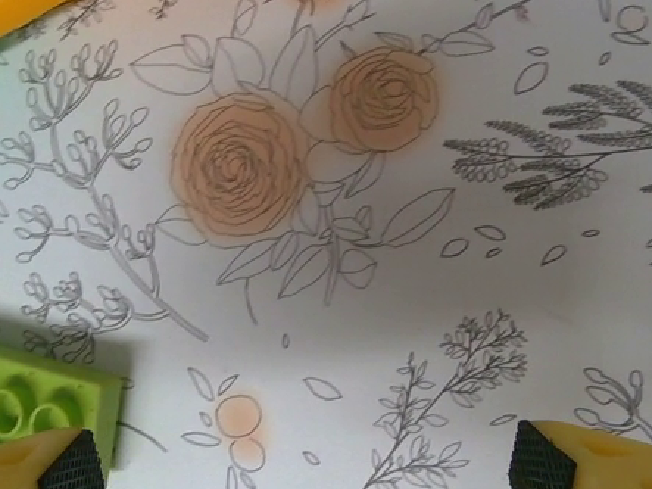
Side offset from my fingertips to the green brick?
(1) left: 7.8 cm
(2) right: 7.8 cm
(1)
remaining gripper advance to the green brick?
(1) 5.3 cm
(2) 1.3 cm
(3) 3.4 cm
(4) 2.1 cm
(1)
